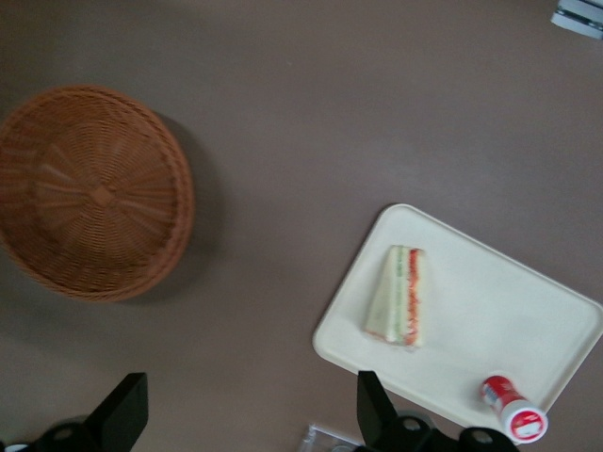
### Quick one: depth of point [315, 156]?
Approx. 52.0 centimeters

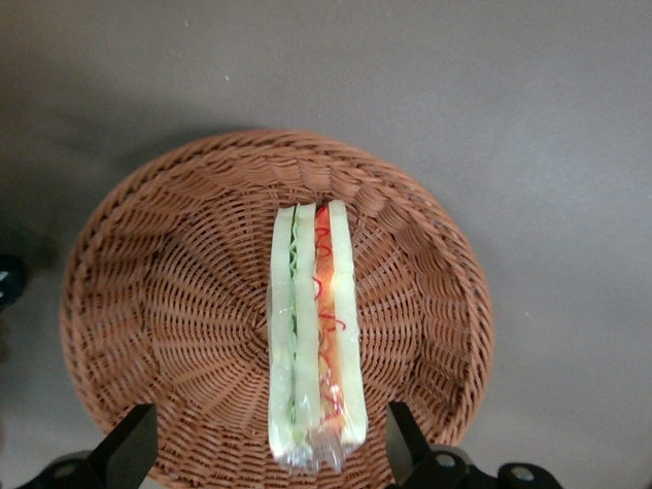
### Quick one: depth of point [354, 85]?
Approx. 27.0 centimeters

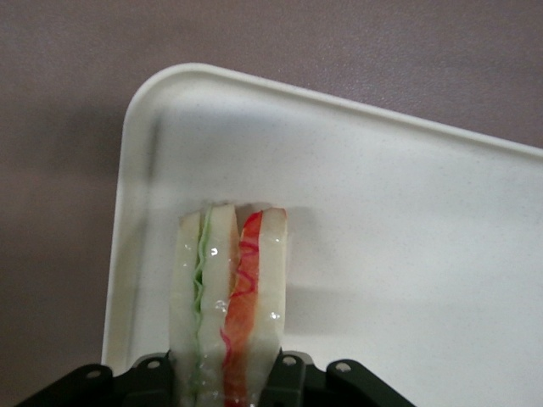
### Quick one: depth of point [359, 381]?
Approx. 10.3 centimeters

